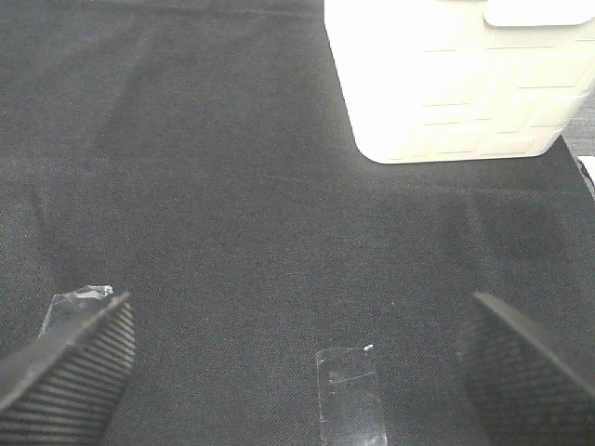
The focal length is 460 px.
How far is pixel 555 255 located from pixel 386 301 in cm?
16.6

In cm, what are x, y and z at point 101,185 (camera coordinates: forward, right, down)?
(44.0, -18.4, -2.0)

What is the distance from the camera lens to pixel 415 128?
0.435m

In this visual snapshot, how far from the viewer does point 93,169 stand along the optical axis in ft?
1.487

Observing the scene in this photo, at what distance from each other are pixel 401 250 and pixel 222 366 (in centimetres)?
18.1

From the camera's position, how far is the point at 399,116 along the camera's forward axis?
1.397 ft

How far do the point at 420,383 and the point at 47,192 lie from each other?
359mm

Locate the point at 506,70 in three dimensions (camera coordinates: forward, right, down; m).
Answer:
(0.383, 0.170, -0.112)

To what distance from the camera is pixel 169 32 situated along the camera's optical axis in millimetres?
625

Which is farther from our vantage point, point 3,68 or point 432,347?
point 3,68

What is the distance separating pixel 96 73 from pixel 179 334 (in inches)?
14.15

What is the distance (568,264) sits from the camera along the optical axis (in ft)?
1.351

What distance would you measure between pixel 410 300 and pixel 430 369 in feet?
0.186

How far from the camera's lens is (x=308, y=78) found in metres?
0.578

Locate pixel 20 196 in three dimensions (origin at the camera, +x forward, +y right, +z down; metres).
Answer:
(0.425, -0.251, -0.009)

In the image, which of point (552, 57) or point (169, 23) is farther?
point (169, 23)

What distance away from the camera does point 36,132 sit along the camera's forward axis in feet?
1.585

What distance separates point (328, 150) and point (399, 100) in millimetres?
105

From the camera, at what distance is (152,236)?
1.328 ft

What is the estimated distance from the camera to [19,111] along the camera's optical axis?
0.503 m

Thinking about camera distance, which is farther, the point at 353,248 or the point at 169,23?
the point at 169,23
